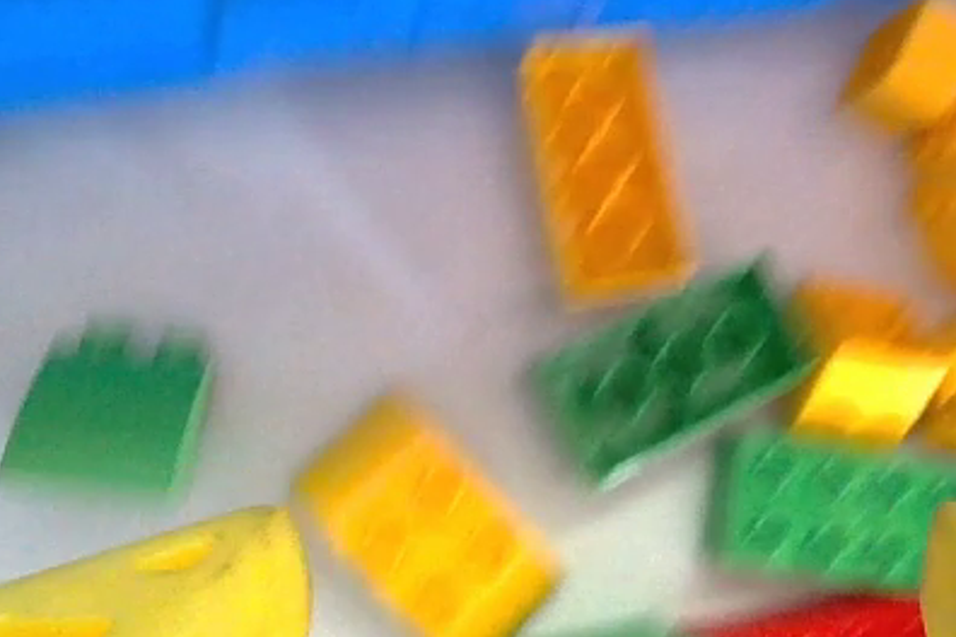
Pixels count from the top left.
(1) To drag the green brick seen at (831,515) toward the centre of the photo, which way should it be pulled, right or left?
Solution: left
(2) If a robot used the yellow brick seen at (401,505)'s position as its estimate of where the green lego seen at (708,353) is, which way would that estimate be off in the image, left or right?
Solution: left
(3) With the photo rotated by two full turns, is the yellow brick seen at (401,505) to the right or left of the green lego seen at (708,353)?
Solution: left
